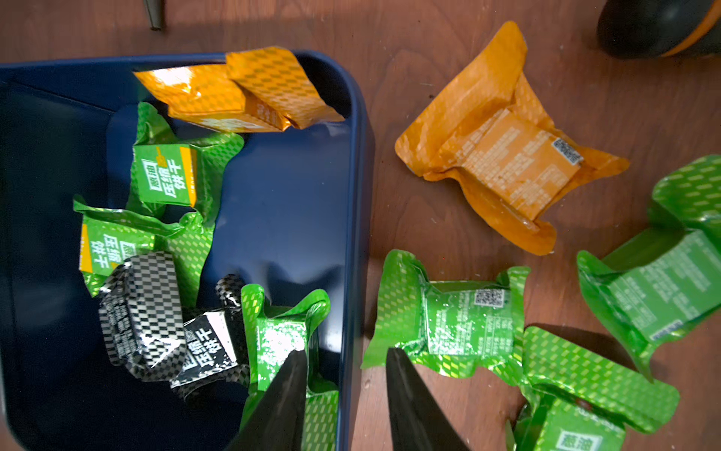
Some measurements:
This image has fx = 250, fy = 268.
Operator: Do you need to move left to be aligned with the crinkly green foil cookie packet at pixel <281, 335>? (Y/N)
Robot: Y
Operator: Forward gap along the tool axis between gripper tips and the crinkly green foil cookie packet at pixel <281, 335>? A rough figure will do.
Robot: Around 3 centimetres to go.
